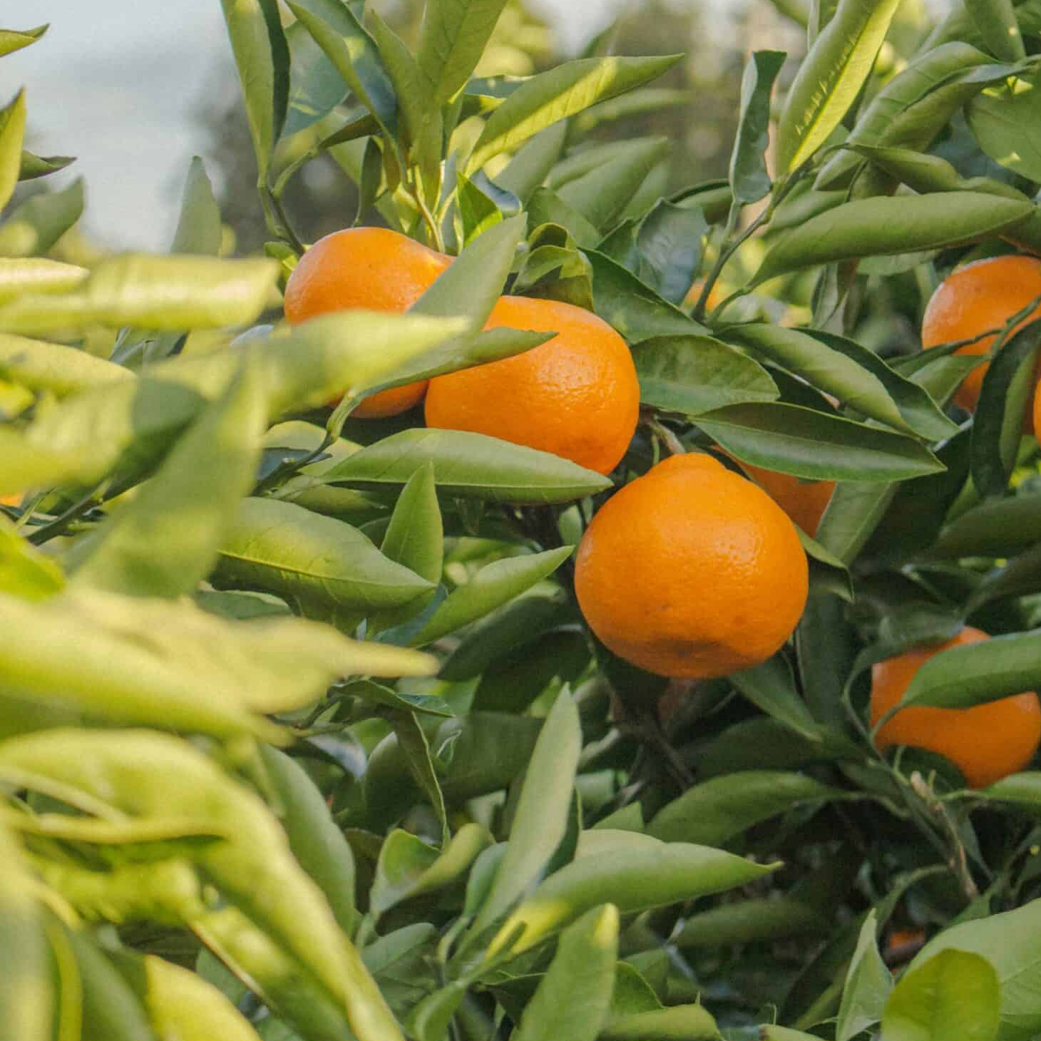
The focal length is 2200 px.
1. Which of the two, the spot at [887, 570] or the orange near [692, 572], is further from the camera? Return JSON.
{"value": "spot at [887, 570]"}
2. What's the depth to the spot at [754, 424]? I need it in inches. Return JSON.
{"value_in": 27.6}
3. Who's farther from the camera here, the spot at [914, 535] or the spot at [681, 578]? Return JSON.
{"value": "spot at [914, 535]"}
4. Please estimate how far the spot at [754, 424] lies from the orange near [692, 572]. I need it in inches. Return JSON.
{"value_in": 2.4}
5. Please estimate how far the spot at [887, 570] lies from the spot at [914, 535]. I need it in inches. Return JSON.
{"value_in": 0.9}
